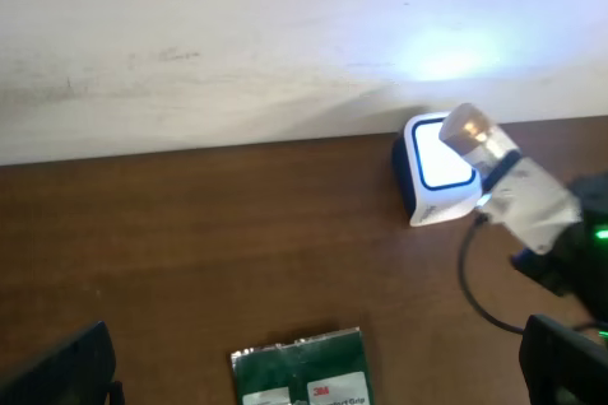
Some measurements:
Operator: How far left/right, up/down and in/out from the fingertips is the green packet in cm? Leave out the unit. Positive means right and up and forward.
Robot: [-2.0, -29.6, 23.6]
